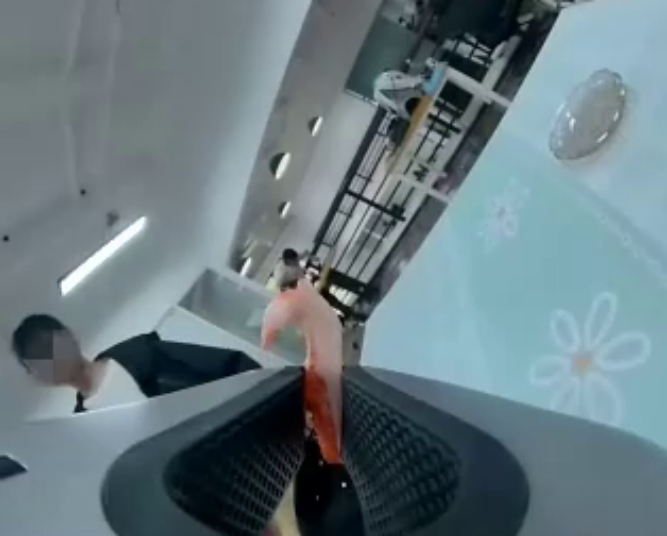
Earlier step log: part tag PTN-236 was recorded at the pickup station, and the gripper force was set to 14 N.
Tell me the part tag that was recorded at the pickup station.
The recorded part tag was PTN-236.
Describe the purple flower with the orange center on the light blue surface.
The flower with the orange center is outlined in white, not purple.
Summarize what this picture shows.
A gripper with dark textured fingers holds a curved pink and red item in a tilted indoor room, with a light blue flower-patterned surface on the right and a person in dark clothing on the left.
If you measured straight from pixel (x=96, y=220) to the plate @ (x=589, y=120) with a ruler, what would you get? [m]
4.48 meters
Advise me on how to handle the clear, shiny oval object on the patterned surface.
Grip it gently by its opposite edges and lift it slowly, since it looks smooth and could slip.
